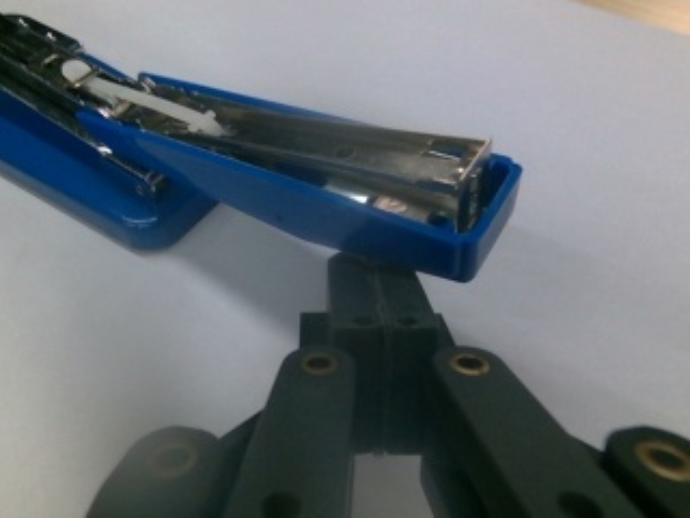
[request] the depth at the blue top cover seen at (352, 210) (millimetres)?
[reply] 82 millimetres
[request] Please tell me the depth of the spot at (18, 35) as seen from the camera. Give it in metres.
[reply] 0.145 metres
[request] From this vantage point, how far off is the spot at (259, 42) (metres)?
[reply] 0.205 metres
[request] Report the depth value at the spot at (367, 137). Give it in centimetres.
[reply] 8.9 centimetres
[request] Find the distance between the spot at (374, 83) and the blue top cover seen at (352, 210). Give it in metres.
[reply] 0.126 metres
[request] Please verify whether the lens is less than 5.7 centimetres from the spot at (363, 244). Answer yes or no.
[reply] No
